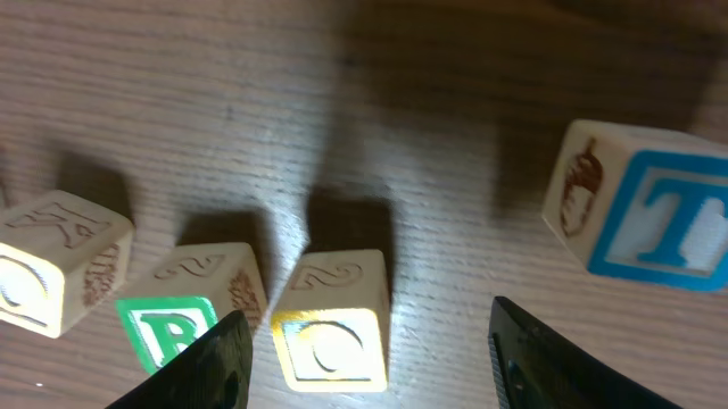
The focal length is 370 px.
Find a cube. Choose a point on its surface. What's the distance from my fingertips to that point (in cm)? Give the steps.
Where the fingertips would meet: at (359, 338), depth ≈ 9.5 cm
Cube: at (64, 236), depth ≈ 10.9 cm
Forward = object depth - fingertip depth = 10.9 - 9.5 = 1.4 cm
Right of the fingertips ≈ -8.8 cm
Down from the fingertips ≈ -2.5 cm
Distance = sqrt(forward^2 + right^2 + down^2) = sqrt(1.4^2 + (-8.8)^2 + (-2.5)^2) = 9.3 cm
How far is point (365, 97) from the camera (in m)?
0.103
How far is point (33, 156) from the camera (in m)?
0.123
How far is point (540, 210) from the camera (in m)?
0.110
